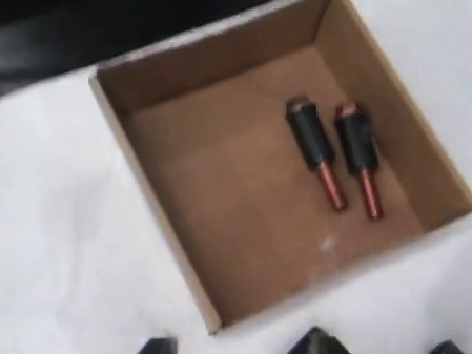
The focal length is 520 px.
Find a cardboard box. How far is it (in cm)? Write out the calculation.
Pixel: (191, 104)
Edge pixels: (223, 21), (344, 268)
Size in the image = sqrt((344 - 223)^2 + (268 - 21)^2) = 275 px
Physical size: about 15.7 cm
Depth = focal length * physical size / size in the image = 520 * 15.7 / 275 = 29.7 cm
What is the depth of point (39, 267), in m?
0.287
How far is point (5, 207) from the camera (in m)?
0.294
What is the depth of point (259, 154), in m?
0.313
